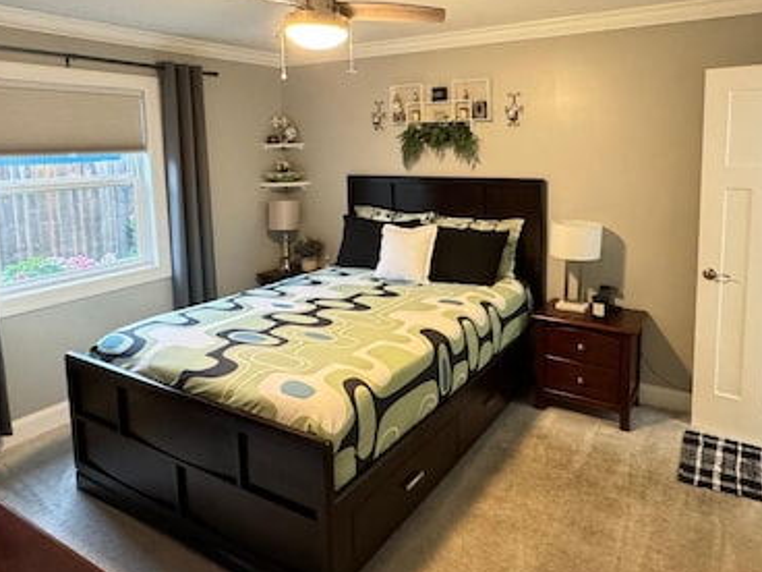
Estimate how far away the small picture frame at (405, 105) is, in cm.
409.4
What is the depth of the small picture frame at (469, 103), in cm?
381.8
